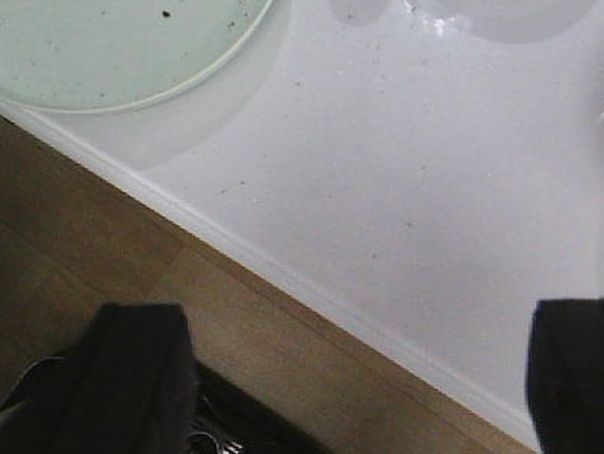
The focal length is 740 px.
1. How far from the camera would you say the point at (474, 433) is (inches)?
42 inches
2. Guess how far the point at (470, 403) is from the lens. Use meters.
0.31 meters
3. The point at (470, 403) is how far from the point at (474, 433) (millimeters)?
807 millimeters
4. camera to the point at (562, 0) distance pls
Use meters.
0.34 meters
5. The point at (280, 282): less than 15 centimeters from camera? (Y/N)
N
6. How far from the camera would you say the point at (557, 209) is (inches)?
13 inches
